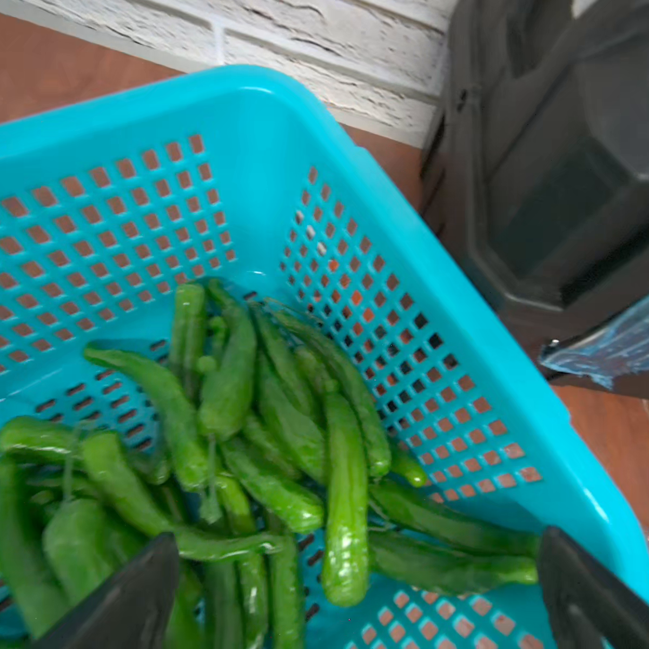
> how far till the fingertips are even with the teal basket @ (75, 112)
Approx. 104 millimeters
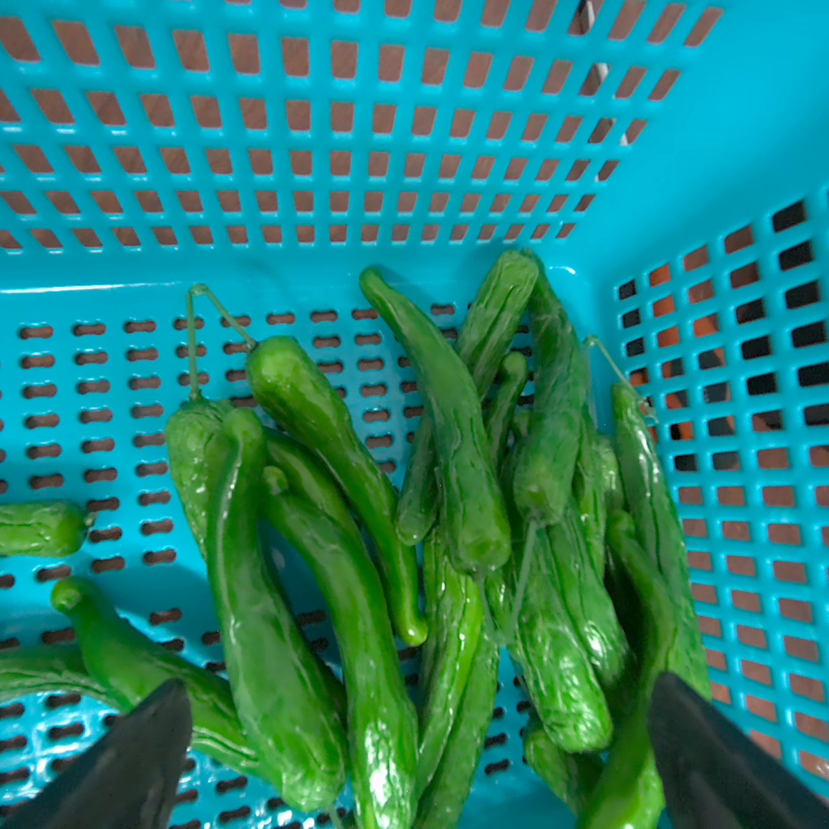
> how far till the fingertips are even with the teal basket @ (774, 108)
Approx. 83 millimeters
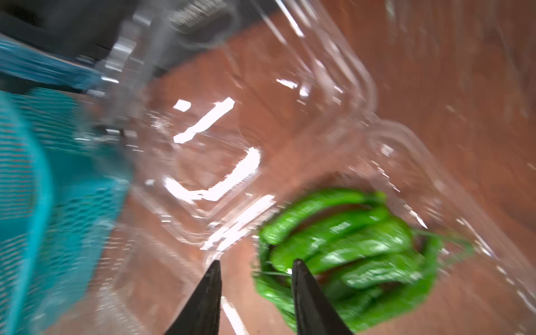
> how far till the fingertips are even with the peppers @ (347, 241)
Approx. 48 millimeters
